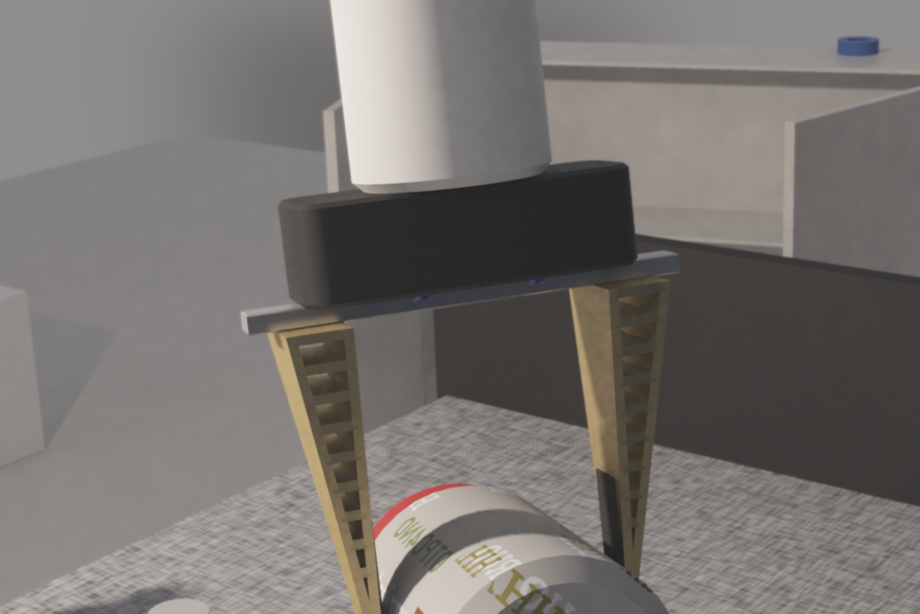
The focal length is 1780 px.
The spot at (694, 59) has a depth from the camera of 2.49 m.
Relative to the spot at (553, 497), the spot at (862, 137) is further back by 0.71 m.
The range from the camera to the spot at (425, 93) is 0.48 m.
